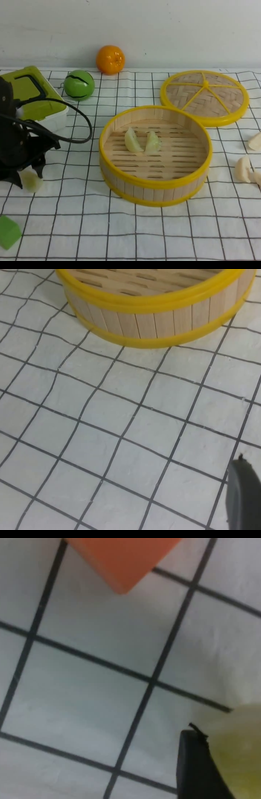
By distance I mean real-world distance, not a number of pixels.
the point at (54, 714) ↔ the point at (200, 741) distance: 6 cm
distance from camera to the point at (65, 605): 12 cm
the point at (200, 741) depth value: 11 cm
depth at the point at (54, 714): 13 cm
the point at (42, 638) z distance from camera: 12 cm
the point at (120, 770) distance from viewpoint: 13 cm
